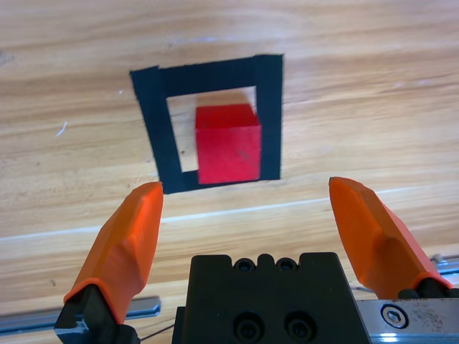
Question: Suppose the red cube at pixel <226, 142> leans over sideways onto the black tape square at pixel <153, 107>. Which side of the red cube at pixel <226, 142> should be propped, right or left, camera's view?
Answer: Left.

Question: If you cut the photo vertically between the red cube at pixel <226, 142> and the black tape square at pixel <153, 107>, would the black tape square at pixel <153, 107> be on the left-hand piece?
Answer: Yes.

